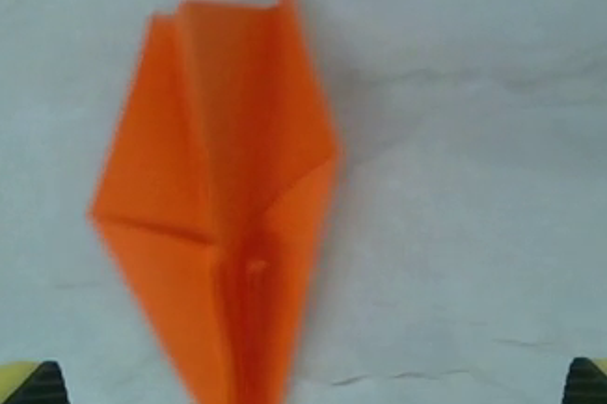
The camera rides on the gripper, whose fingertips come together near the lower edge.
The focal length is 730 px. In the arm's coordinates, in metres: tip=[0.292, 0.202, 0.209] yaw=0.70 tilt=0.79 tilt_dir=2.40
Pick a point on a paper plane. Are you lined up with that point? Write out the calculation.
Paper plane: at (224, 233)
Spot straight below the gripper: (380, 377)
Gap right in the image ≈ -0.055 m
Gap up in the image ≈ 0.051 m
Image right, in the arm's axes = (cos(yaw), sin(yaw)) = (cos(0.70), sin(0.70)) = (0.765, 0.644)
Image up, in the arm's axes = (-sin(yaw), cos(yaw)) = (-0.644, 0.765)
Move = gap right × image right + gap up × image up = -0.055 × (0.765, 0.644) + 0.051 × (-0.644, 0.765) = (-0.075, 0.004) m
Goal = tip + move = (0.292, 0.202) + (-0.075, 0.004) = (0.217, 0.206) m
Distance to move = √((-0.075)² + 0.004²) = 0.075 m
Lined up (within 0.02 m)? 0.075 ≥ 0.02, so no
